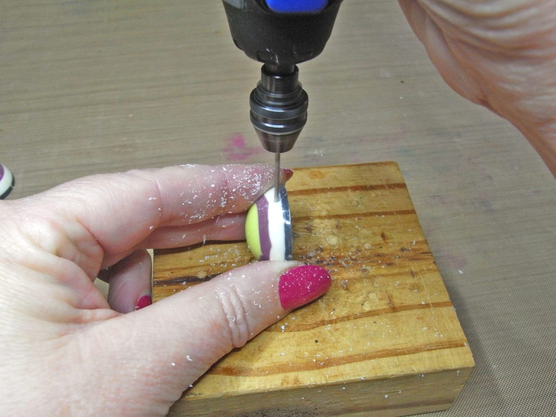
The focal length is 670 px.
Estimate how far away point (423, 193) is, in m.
0.289
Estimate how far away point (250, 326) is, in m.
0.196
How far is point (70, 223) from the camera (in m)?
0.187
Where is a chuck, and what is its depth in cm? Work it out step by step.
Pixel: (278, 107)
Edge pixels: (277, 152), (279, 67)
Size in the image = √((279 − 277)² + (152 − 67)²) = 85 px
Actual size ≈ 2.2 cm
Distance = focal length × actual size / size in the image = 670 × 2.2 / 85 = 17.3 cm
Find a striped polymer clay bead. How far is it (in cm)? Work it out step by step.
Pixel: (269, 227)
Edge pixels: (268, 259), (271, 189)
Size in the image = √((271 − 268)² + (259 − 189)²) = 70 px
Actual size ≈ 2.3 cm
Distance = focal length × actual size / size in the image = 670 × 2.3 / 70 = 22.0 cm
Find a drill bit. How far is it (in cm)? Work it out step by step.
Pixel: (276, 176)
Edge pixels: (276, 202), (277, 152)
Size in the image = √((277 − 276)² + (202 − 152)²) = 50 px
Actual size ≈ 1.6 cm
Distance = focal length × actual size / size in the image = 670 × 1.6 / 50 = 21.4 cm
